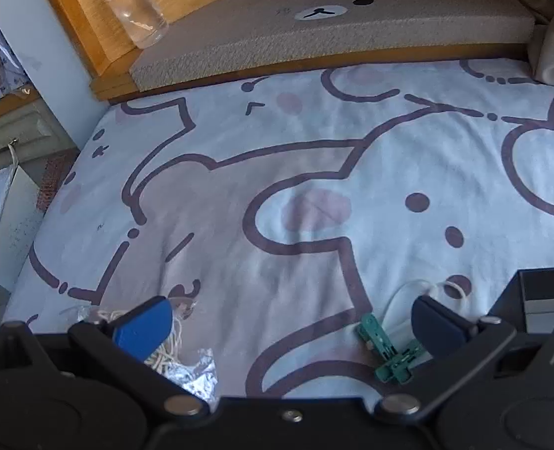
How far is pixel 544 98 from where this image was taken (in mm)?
330

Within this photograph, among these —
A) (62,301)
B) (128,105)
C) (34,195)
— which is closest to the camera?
(62,301)

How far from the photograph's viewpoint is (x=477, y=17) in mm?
341

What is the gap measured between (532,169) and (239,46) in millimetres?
360

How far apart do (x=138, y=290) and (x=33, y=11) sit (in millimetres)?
448

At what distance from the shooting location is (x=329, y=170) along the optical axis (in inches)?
13.18

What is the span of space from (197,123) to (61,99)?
0.305 m

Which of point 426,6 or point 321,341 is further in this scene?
point 426,6

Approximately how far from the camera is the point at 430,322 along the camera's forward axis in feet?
0.354

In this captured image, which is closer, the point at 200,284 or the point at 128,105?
the point at 200,284

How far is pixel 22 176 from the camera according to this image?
64.4 cm

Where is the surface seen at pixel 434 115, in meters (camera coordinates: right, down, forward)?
(0.163, -0.113, 0.348)

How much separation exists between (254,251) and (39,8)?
0.478 meters

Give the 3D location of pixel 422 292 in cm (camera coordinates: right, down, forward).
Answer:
(10.2, 4.9, 24.5)

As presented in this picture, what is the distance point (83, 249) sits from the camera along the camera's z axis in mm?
361

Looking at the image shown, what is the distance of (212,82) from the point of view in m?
0.478

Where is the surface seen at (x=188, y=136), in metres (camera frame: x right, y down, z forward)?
(-0.107, -0.106, 0.427)

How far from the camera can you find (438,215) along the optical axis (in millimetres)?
279

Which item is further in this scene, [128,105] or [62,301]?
[128,105]

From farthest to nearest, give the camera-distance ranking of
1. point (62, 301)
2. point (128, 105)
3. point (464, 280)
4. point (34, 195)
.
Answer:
point (34, 195)
point (128, 105)
point (62, 301)
point (464, 280)

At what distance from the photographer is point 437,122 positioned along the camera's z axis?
34.1 centimetres

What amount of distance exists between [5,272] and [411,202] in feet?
2.227

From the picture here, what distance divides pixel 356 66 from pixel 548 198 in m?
0.282
